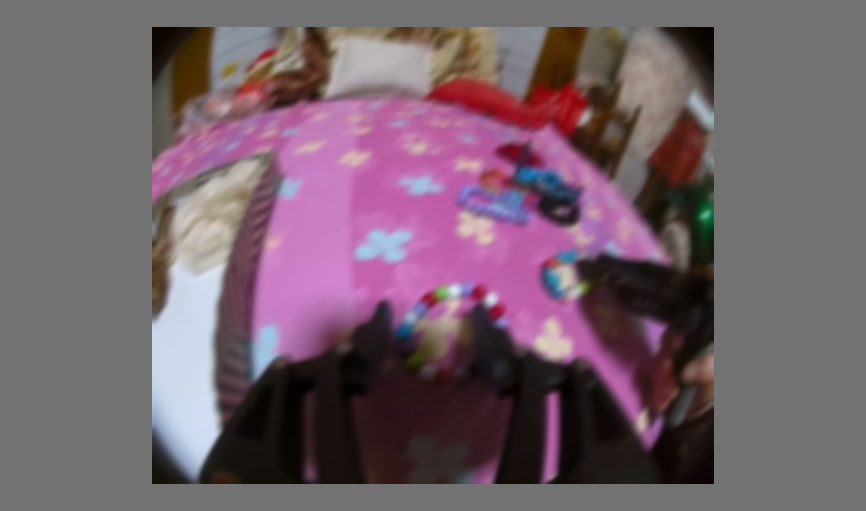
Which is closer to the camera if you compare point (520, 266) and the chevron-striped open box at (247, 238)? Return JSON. {"answer": "chevron-striped open box at (247, 238)"}
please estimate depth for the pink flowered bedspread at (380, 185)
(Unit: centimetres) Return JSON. {"answer_cm": 20.6}
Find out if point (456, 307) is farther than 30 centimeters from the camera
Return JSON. {"answer": false}
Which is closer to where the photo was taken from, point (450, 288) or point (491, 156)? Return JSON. {"answer": "point (450, 288)"}
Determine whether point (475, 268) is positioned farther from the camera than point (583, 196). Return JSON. {"answer": false}
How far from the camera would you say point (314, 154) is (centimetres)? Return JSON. {"answer_cm": 23.1}
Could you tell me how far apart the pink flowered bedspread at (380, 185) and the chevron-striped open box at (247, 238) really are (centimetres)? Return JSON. {"answer_cm": 13.6}
